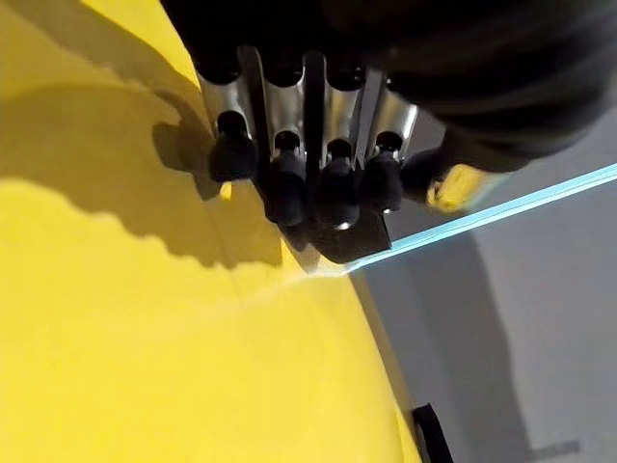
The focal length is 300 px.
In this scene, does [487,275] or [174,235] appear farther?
[487,275]

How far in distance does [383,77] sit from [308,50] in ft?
0.068

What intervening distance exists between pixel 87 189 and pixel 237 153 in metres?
0.039

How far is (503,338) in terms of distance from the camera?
0.724m

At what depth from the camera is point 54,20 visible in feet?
0.218

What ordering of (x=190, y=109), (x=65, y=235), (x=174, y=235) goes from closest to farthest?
1. (x=65, y=235)
2. (x=174, y=235)
3. (x=190, y=109)

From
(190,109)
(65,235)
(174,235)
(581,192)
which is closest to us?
(65,235)

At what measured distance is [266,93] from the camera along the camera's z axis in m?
0.083

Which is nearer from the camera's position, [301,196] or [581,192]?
[301,196]

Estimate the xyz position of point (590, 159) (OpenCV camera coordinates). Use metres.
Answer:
(0.609, -0.199, 0.665)

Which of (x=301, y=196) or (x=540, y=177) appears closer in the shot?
(x=301, y=196)

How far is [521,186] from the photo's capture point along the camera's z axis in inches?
27.13

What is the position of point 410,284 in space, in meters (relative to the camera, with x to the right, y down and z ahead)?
(0.233, 0.083, 0.736)

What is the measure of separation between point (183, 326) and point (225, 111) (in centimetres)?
6.0

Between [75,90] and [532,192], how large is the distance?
0.834m

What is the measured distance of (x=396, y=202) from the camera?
95 millimetres

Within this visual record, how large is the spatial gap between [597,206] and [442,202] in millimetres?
814

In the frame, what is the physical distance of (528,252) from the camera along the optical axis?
0.688 meters

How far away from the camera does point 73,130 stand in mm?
63

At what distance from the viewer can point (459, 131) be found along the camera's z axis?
64mm

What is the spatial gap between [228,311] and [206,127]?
72 mm

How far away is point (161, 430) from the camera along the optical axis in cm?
6.0

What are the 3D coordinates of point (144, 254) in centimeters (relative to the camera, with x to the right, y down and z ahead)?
(-3.9, 0.1, 6.9)
